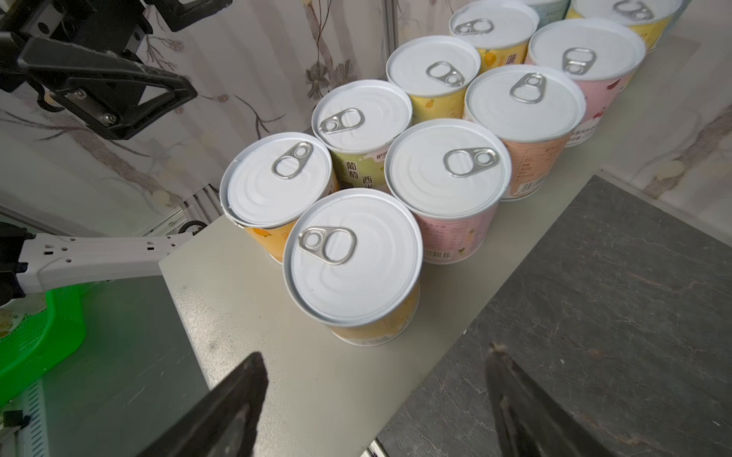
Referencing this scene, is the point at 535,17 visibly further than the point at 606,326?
No

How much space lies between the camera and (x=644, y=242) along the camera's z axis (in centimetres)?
52.3

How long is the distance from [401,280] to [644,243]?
0.660m

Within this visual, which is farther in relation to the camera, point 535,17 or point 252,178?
point 535,17

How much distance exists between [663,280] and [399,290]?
64.4 centimetres

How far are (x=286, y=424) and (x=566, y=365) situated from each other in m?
0.489

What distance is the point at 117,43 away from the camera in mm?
206

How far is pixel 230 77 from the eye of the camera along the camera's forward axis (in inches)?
25.02

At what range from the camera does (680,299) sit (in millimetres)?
467

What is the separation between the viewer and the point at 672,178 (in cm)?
54.5

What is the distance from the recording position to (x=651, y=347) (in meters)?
0.438

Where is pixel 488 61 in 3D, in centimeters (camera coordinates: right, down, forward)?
(9.6, -12.6, 22.1)

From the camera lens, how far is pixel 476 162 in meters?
0.159

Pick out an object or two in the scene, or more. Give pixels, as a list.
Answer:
- green basket (35, 340)

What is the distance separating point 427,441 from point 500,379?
0.442 metres

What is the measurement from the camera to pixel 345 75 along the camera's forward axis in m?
0.858

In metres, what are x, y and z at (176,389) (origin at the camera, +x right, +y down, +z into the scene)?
(-0.386, 0.306, 0.498)

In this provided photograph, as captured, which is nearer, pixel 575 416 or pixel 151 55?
pixel 575 416
